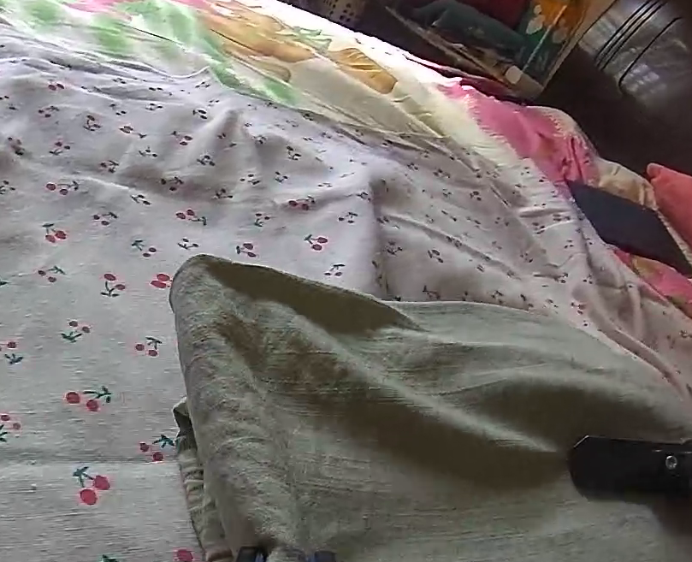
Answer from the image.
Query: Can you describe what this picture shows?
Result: A plain grayish-green cloth lies on a white cherry-print sheet, with dark gripper parts at the frame's edges and colorful floral fabrics and a dark flat object in the background.
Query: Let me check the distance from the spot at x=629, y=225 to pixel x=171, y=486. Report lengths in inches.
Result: Roughly 35.6 in.
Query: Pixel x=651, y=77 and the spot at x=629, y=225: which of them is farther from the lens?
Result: The farther one is pixel x=651, y=77.
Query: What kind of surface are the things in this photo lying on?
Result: They are lying on what looks like a bed, covered with a white sheet with a red cherry print.
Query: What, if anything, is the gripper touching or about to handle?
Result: A grayish-green piece of cloth
